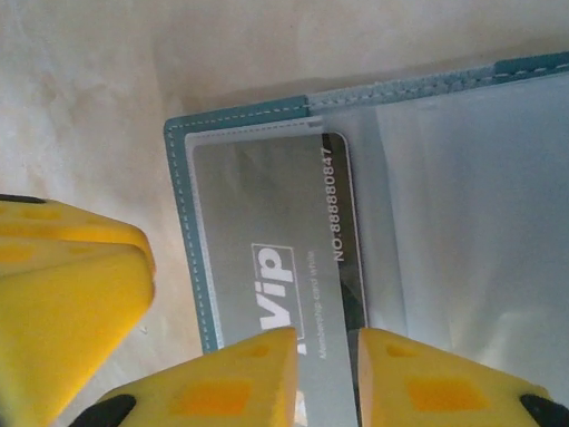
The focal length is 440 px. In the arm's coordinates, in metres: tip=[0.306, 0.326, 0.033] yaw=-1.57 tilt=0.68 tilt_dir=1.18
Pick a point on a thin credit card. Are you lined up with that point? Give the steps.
Thin credit card: at (275, 213)
Going straight down, the gripper lands at: (366, 321)
Gap right in the image ~ -0.028 m
Gap up in the image ~ 0.023 m
Image right, in the arm's axes = (cos(yaw), sin(yaw)) = (cos(-1.57), sin(-1.57)) = (0.001, -1.000)
Image up, in the arm's axes = (-sin(yaw), cos(yaw)) = (1.000, 0.001)
Move = gap right * image right + gap up * image up = -0.028 * (0.001, -1.000) + 0.023 * (1.000, 0.001) = (0.023, 0.028) m
Goal = tip + move = (0.306, 0.326) + (0.023, 0.028) = (0.329, 0.354) m
Length of the move = sqrt(0.023**2 + 0.028**2) = 0.036 m
Lined up (within 0.02 m)? 0.036 >= 0.02, so no
